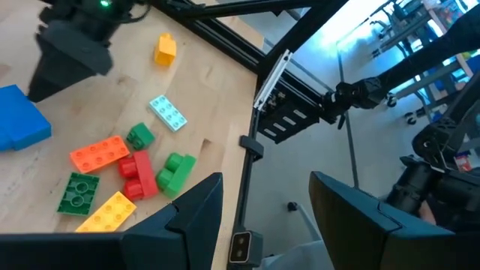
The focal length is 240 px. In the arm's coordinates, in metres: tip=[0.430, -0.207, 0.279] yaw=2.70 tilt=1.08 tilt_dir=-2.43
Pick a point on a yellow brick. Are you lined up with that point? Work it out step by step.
Yellow brick: at (109, 217)
Going straight down, the gripper lands at: (114, 253)
Gap right in the picture ≈ -0.021 m
Gap up in the picture ≈ 0.037 m
Picture right, in the arm's axes = (cos(yaw), sin(yaw)) = (cos(2.70), sin(2.70)) = (-0.904, 0.427)
Picture up, in the arm's axes = (-sin(yaw), cos(yaw)) = (-0.427, -0.904)
Move = gap right × picture right + gap up × picture up = -0.021 × (-0.904, 0.427) + 0.037 × (-0.427, -0.904) = (0.003, -0.042) m
Target = tip + move = (0.430, -0.207) + (0.003, -0.042) = (0.433, -0.249) m
Length of the move = √(0.003² + (-0.042)²) = 0.042 m
Lined up (within 0.02 m)? 0.042 ≥ 0.02, so no
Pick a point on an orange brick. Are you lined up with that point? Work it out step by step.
Orange brick: at (95, 156)
Going straight down, the gripper lands at: (114, 253)
Gap right in the picture ≈ -0.057 m
Gap up in the picture ≈ 0.107 m
Picture right, in the arm's axes = (cos(yaw), sin(yaw)) = (cos(2.70), sin(2.70)) = (-0.904, 0.427)
Picture up, in the arm's axes = (-sin(yaw), cos(yaw)) = (-0.427, -0.904)
Move = gap right × picture right + gap up × picture up = -0.057 × (-0.904, 0.427) + 0.107 × (-0.427, -0.904) = (0.006, -0.121) m
Target = tip + move = (0.430, -0.207) + (0.006, -0.121) = (0.436, -0.328) m
Length of the move = √(0.006² + (-0.121)²) = 0.121 m
Lined up (within 0.02 m)? 0.121 ≥ 0.02, so no
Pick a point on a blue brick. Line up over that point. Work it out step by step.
Blue brick: at (25, 127)
Going straight down, the gripper lands at: (114, 253)
Gap right in the picture ≈ -0.133 m
Gap up in the picture ≈ 0.114 m
Picture right, in the arm's axes = (cos(yaw), sin(yaw)) = (cos(2.70), sin(2.70)) = (-0.904, 0.427)
Picture up, in the arm's axes = (-sin(yaw), cos(yaw)) = (-0.427, -0.904)
Move = gap right × picture right + gap up × picture up = -0.133 × (-0.904, 0.427) + 0.114 × (-0.427, -0.904) = (0.072, -0.160) m
Target = tip + move = (0.430, -0.207) + (0.072, -0.160) = (0.502, -0.367) m
Length of the move = √(0.072² + (-0.160)²) = 0.175 m
Lined up before the move (within 0.02 m)? 0.175 ≥ 0.02, so no
